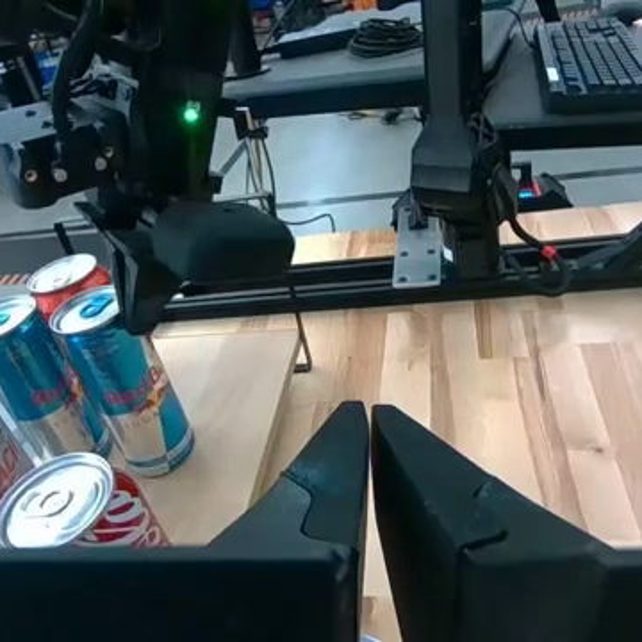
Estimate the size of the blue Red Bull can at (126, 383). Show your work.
Actual size ~ 14.2 cm
Opposite edges: (80, 295), (172, 470)
Size in pixels = sqrt((172 - 80)**2 + (470 - 295)**2) = 198 px
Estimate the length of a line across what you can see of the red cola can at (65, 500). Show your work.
Actual size ~ 6.4 cm
Opposite edges: (0, 501), (144, 499)
Size in pixels = sqrt((144 - 0)**2 + (501 - 499)**2) = 144 px
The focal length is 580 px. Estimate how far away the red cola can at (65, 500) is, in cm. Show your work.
Depth = focal length * actual size / size in pixels = 580 * 6.4 / 144 = 25.8 cm
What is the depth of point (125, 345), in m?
0.37
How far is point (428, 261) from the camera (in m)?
0.63
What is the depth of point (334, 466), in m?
0.08
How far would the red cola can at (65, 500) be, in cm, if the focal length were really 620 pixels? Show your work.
Depth = focal length * actual size / size in pixels = 620 * 6.4 / 144 = 27.6 cm
